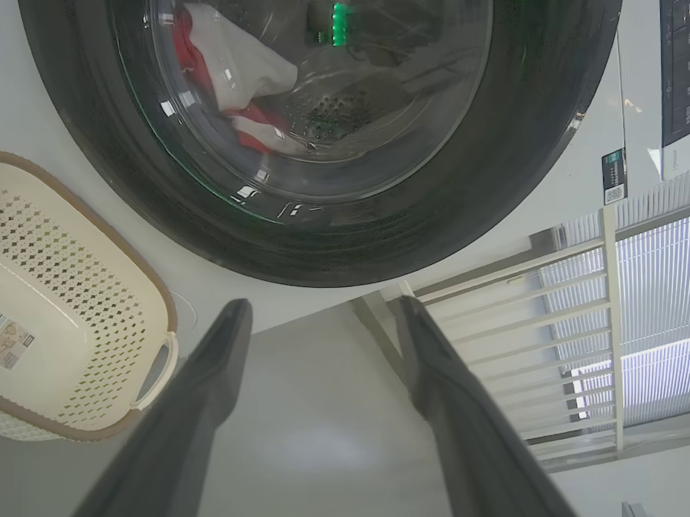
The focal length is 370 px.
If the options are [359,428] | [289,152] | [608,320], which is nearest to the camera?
[289,152]

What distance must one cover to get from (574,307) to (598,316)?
0.498ft

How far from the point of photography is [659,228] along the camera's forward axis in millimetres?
1551

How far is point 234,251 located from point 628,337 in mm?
2228

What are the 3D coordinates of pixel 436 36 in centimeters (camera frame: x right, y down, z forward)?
(8.8, -21.4, 36.8)

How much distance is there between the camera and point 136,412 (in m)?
0.381

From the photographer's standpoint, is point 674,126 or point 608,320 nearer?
point 674,126

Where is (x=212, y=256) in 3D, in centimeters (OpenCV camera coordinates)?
(-15.3, -0.1, 42.6)

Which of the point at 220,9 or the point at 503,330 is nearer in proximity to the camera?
the point at 220,9

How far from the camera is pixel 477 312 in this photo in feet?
6.115

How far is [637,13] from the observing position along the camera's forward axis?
1.082 feet

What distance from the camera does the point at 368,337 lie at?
1727 millimetres

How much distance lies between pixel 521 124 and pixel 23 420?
0.516 meters

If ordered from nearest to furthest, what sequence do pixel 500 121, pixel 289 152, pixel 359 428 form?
pixel 500 121 < pixel 289 152 < pixel 359 428

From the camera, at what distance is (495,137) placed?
0.357 metres

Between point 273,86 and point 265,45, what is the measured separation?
0.045 metres

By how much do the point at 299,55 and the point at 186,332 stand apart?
0.434 metres

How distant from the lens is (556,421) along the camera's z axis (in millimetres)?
2334

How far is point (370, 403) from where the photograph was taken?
1.443m

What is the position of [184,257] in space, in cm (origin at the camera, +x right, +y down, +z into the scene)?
(-21.5, 0.0, 48.8)

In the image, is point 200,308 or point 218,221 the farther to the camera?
point 200,308

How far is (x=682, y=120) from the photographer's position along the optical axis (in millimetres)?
391

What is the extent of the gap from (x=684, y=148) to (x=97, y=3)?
0.587 metres
